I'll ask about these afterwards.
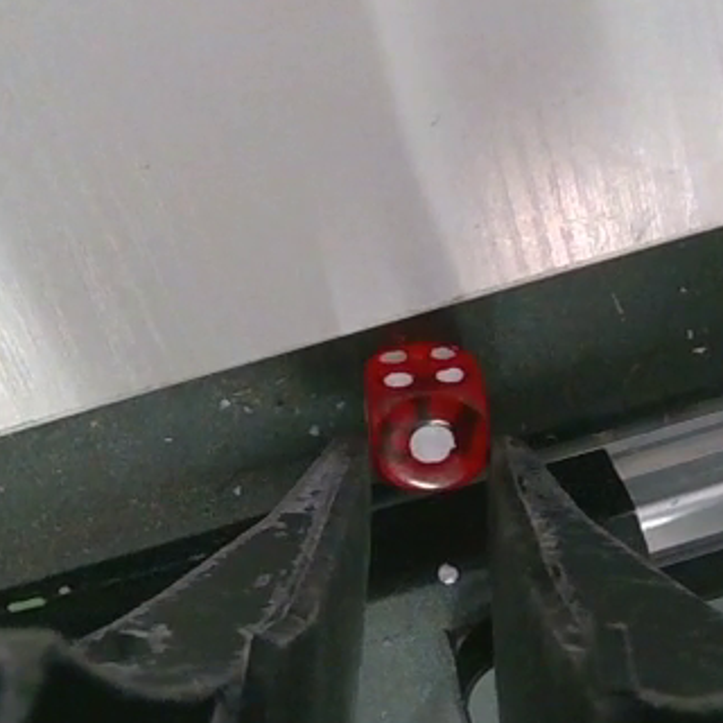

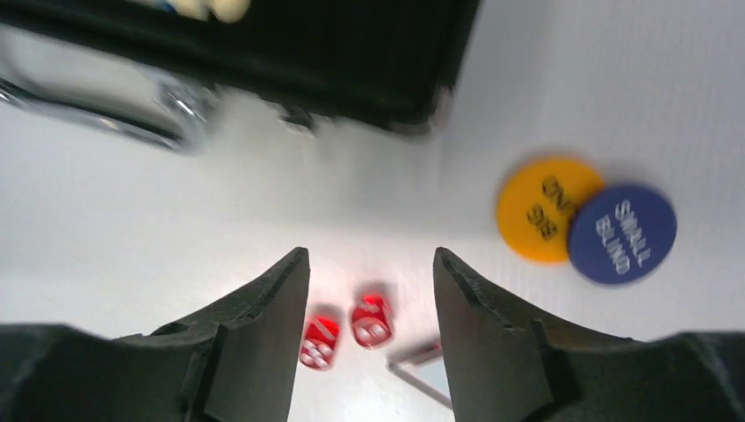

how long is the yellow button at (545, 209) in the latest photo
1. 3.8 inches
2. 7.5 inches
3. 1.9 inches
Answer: 3
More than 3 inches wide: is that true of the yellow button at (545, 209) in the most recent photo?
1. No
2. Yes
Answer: 1
